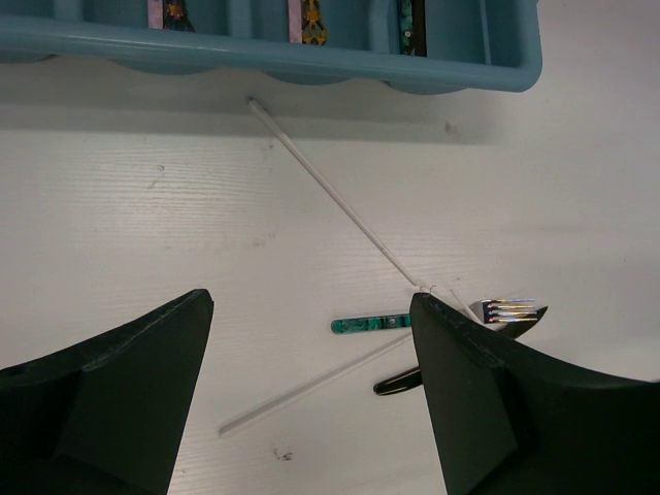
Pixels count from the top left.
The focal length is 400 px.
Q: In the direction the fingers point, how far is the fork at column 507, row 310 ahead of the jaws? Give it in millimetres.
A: 141
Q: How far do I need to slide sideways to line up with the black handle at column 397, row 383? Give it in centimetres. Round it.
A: right: 7
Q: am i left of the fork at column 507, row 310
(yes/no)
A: Yes.
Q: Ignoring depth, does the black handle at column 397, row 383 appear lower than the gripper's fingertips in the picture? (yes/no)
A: Yes.
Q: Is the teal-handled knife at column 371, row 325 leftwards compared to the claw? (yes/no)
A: No.
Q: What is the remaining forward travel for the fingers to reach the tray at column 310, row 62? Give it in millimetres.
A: 207
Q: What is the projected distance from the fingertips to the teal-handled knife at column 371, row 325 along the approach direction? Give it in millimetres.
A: 104
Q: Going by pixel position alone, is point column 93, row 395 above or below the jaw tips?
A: Below.
